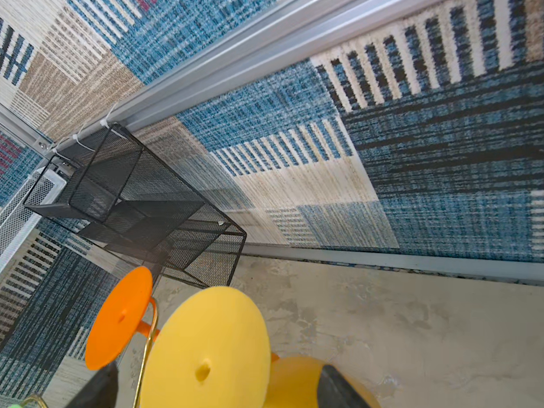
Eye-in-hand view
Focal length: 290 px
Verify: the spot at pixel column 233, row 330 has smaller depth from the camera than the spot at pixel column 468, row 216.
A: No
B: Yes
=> B: Yes
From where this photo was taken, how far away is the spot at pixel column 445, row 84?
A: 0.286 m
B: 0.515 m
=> A: 0.286 m
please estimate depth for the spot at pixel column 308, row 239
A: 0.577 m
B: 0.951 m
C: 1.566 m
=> A: 0.577 m
